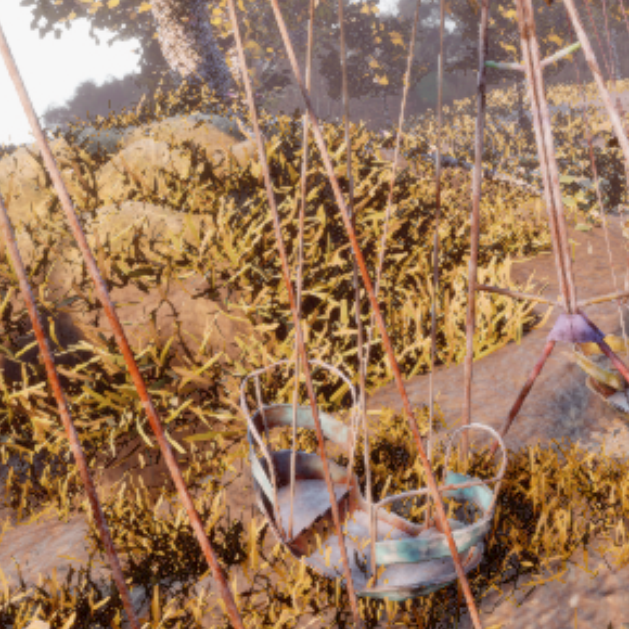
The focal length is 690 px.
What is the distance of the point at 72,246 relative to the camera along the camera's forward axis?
11.2 m

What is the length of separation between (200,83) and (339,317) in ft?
40.6

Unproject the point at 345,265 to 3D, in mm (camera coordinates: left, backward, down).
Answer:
(-605, -12596, -935)

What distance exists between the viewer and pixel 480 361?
35.8ft

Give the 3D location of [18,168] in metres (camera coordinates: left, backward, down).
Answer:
(5.86, -14.84, -3.08)

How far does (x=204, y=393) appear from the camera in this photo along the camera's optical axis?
413 inches

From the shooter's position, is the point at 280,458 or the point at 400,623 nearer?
the point at 400,623

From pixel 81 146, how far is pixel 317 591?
11.8 metres

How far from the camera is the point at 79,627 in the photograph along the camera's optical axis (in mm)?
6567

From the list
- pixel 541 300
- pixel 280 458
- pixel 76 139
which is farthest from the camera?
pixel 76 139

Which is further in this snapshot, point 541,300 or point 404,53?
point 404,53

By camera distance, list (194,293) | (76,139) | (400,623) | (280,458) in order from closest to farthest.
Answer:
(400,623), (280,458), (194,293), (76,139)

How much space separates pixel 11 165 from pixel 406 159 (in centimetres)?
901

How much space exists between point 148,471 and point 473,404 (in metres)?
4.43

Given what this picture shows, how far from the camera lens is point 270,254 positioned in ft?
38.1

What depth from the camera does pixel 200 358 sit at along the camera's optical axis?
10656 millimetres

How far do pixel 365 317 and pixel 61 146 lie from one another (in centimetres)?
820

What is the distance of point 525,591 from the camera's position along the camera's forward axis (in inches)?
241

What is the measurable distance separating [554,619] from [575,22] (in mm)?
4877

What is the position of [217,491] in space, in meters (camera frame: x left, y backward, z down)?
(1.01, -8.68, 1.89)

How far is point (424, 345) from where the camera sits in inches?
431

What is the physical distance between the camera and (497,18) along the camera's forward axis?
141 feet
